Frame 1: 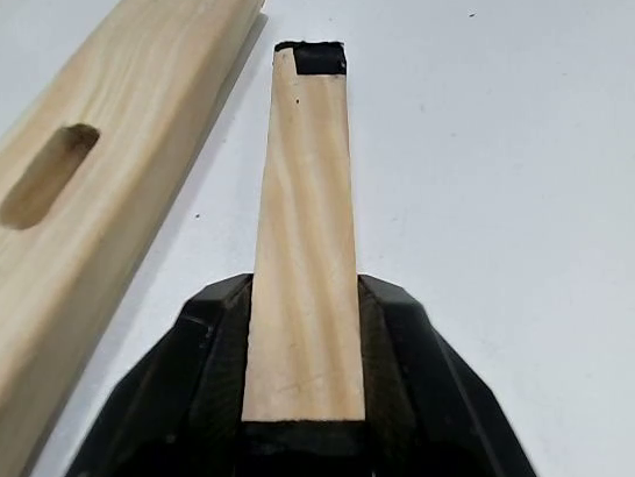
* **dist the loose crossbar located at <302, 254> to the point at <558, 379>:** 7 centimetres
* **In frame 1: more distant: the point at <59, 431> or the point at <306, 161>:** the point at <306, 161>
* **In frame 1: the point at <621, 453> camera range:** 8 centimetres
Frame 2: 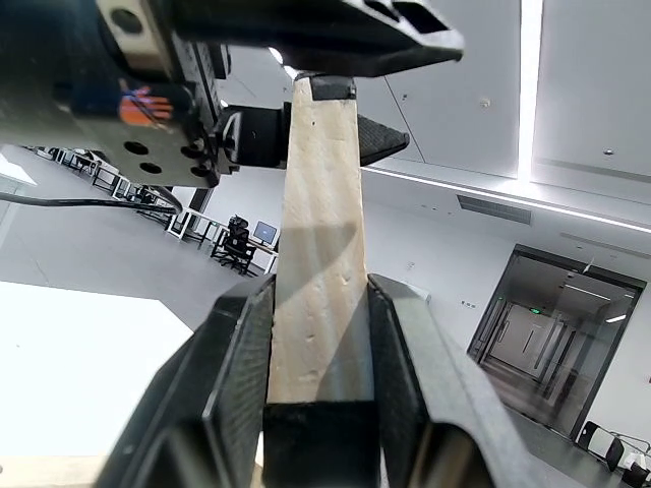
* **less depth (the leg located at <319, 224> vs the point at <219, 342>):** the point at <219, 342>
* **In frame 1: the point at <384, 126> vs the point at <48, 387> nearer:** the point at <48, 387>
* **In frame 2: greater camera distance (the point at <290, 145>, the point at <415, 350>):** the point at <290, 145>
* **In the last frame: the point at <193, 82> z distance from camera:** 10 centimetres
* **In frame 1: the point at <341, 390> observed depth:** 8 centimetres
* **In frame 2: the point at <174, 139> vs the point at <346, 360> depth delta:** 2 centimetres
